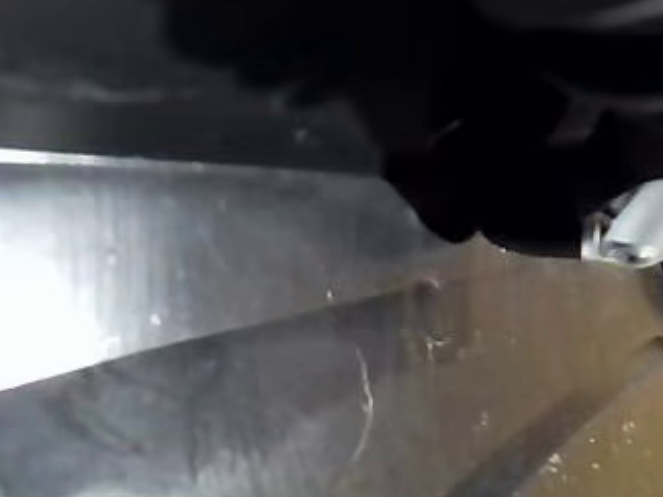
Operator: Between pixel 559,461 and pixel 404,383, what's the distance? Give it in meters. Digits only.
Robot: 0.041
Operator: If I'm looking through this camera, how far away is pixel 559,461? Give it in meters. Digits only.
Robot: 0.122
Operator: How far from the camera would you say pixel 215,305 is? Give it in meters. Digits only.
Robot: 0.102
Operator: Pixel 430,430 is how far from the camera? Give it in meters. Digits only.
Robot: 0.109
